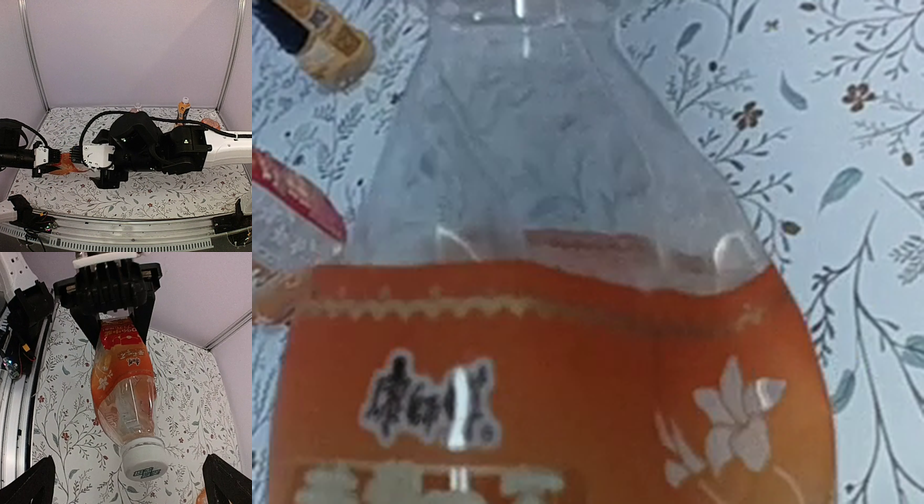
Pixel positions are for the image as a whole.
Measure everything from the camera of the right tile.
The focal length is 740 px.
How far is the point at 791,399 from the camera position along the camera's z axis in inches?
2.77

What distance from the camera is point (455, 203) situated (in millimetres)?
66

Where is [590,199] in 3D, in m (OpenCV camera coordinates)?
(0.000, -0.005, 0.070)

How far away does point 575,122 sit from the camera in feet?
0.247

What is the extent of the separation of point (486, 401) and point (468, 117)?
3.4cm

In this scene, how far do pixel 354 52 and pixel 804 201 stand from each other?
1.368ft

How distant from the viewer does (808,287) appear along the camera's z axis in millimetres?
336

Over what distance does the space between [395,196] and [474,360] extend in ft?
0.072

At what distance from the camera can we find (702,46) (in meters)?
0.442

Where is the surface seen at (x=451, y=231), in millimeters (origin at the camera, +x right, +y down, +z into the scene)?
(-12, -2, 62)

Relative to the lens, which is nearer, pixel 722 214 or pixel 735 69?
pixel 722 214

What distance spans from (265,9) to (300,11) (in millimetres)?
29

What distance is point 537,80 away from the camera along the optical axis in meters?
0.078

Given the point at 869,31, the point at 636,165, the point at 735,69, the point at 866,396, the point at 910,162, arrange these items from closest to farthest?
the point at 636,165 < the point at 866,396 < the point at 910,162 < the point at 869,31 < the point at 735,69

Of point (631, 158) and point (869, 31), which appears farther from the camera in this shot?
point (869, 31)

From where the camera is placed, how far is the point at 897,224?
1.083 ft

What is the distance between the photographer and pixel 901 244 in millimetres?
324
